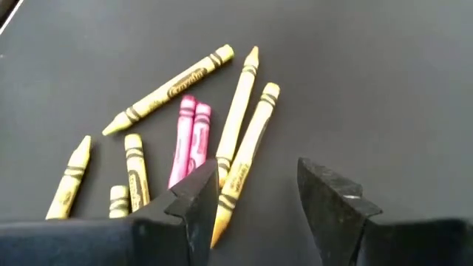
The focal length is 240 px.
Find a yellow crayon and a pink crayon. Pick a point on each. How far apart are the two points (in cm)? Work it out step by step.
Yellow crayon: at (212, 61), depth ≈ 15.0 cm
Pink crayon: at (188, 103), depth ≈ 13.7 cm
Gap across the image ≈ 3.0 cm
Depth gap = 15.0 − 13.7 = 1.3 cm
Distance = √(gap across the image² + depth gap²) = √(3.0² + 1.3²) = 3.3 cm
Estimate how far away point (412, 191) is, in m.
0.118
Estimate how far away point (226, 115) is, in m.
0.142
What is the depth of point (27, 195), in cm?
13.1
